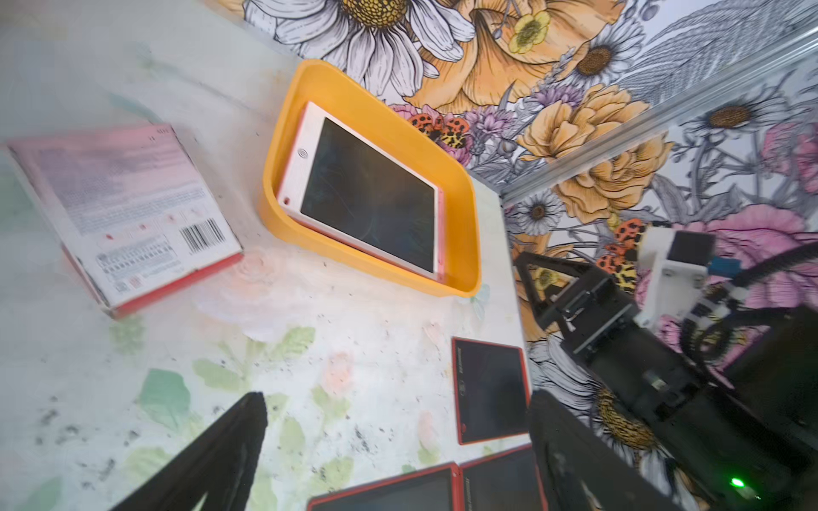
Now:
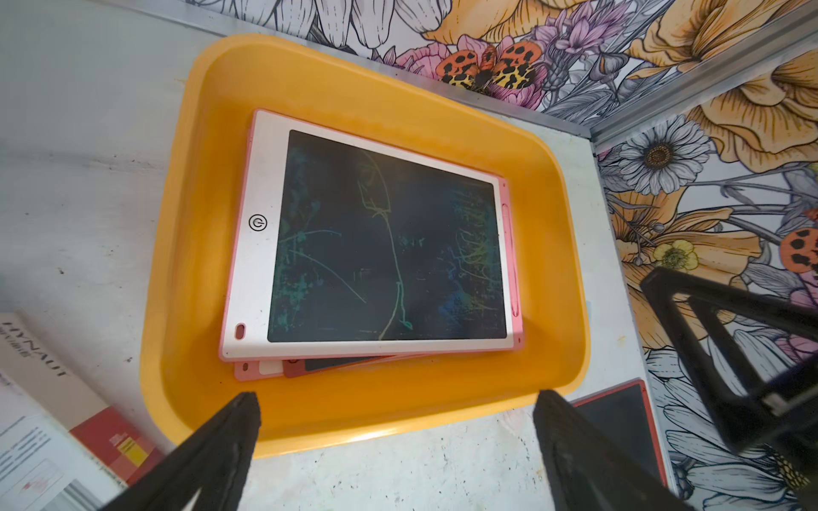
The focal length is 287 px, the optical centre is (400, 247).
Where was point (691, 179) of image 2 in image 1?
[554, 226]
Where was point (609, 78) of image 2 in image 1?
[508, 155]
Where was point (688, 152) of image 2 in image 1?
[552, 210]
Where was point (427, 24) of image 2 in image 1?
[406, 92]
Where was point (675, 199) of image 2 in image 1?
[546, 238]
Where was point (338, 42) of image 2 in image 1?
hidden
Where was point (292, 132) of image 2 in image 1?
[325, 118]
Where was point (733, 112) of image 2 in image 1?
[573, 189]
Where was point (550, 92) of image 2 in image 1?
[474, 156]
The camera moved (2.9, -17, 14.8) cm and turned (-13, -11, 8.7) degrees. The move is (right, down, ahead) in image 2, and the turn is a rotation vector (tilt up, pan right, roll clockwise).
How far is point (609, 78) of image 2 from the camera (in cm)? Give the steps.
In image 1: (508, 155)
Lens distortion: small, but non-square pixels can throw off triangulation
Estimated depth ≈ 44.1 cm
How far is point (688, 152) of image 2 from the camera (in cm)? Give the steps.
In image 1: (552, 210)
Lens distortion: small
With the camera's turn undone = (552, 210) rotated by (13, 11, -8.7) degrees = (632, 97)
Disparity in x = 632 - 688 = -56 px
Pixels from centre = 632 - 400 = 232 px
Depth = (focal length · move right - pixels from centre · move ahead) / disparity = (287 · 2.9 - 232 · 14.8) / (-56) = (832.3 - 3433.6) / (-56) = -2601.3 / (-56) = 46.5 cm
